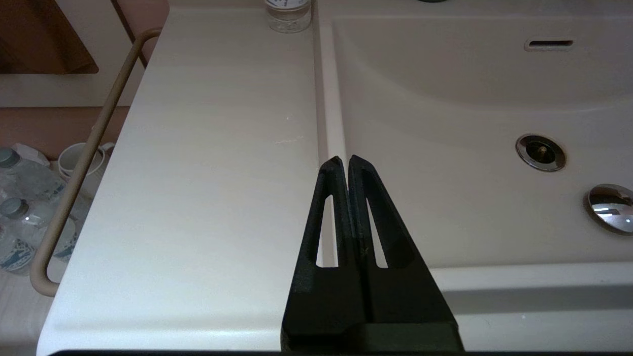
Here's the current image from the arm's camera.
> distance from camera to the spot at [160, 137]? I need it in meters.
Its depth is about 0.334 meters.
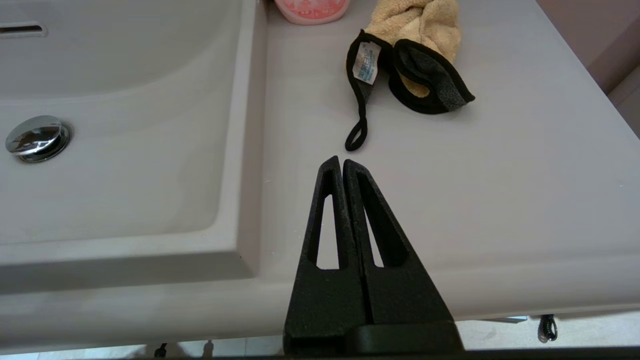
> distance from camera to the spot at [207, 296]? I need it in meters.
Its depth is about 0.255 meters.
